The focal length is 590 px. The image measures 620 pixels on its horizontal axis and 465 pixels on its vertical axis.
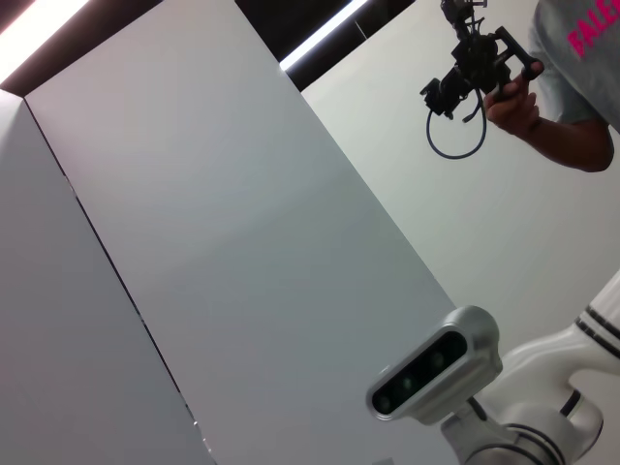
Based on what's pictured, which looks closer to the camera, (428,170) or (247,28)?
(247,28)

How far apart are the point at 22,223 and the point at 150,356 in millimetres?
282

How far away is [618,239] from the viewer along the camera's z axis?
243.5cm

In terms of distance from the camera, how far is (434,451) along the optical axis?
83.8cm

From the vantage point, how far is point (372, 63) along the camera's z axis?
3.374m

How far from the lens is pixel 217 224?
98.8 cm

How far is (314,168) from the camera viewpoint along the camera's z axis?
37.99 inches

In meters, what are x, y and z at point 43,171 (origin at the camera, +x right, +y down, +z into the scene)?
(-0.453, -0.110, 1.036)

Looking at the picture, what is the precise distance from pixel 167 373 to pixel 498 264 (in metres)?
2.047

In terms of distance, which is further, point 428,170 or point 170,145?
point 428,170

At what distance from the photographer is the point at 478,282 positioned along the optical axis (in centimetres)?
270.7

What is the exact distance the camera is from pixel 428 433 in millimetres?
844

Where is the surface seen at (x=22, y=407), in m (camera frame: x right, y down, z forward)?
(-0.316, 0.194, 0.672)

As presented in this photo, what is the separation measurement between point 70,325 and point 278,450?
1.167ft

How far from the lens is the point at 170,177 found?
1.026 m

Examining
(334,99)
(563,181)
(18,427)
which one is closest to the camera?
(18,427)

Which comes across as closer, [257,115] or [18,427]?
[18,427]

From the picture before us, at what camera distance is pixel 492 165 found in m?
2.819

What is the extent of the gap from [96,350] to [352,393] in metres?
0.377

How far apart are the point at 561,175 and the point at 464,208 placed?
17.44 inches

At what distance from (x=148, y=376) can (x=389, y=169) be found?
2.378m

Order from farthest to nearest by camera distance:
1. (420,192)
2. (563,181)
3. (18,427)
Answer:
(420,192) → (563,181) → (18,427)

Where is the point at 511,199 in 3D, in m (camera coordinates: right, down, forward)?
(0.957, -0.166, 2.728)
